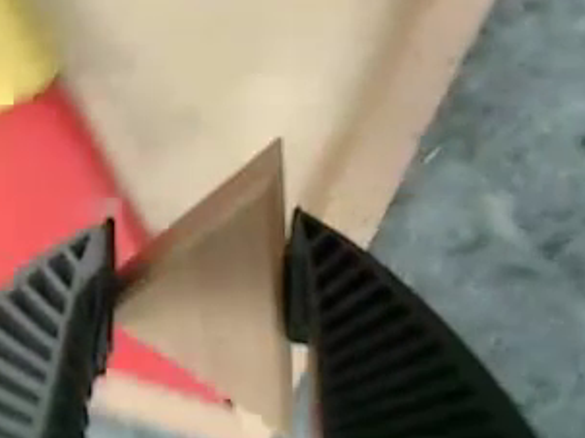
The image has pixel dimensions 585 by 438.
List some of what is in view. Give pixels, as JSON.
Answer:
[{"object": "pale wooden triangle", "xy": [227, 301]}]

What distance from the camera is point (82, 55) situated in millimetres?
131

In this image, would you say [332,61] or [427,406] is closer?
[427,406]

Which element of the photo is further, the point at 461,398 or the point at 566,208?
the point at 566,208

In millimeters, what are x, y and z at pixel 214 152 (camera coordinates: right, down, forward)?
(-13, -11, 142)

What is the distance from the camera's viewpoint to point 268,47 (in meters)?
0.133

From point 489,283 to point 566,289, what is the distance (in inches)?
0.56

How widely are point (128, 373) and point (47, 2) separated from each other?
0.234 feet

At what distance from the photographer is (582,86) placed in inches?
5.55

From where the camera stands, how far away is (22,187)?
0.456ft

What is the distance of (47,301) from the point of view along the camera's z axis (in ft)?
0.354

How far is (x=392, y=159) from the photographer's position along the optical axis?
14.5 centimetres

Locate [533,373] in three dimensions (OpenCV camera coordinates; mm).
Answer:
(45, 28, 175)

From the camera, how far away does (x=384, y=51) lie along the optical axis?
0.135 m

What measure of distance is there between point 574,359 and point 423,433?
0.299ft

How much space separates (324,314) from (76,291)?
0.030 meters

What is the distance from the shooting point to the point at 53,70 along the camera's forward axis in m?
0.130
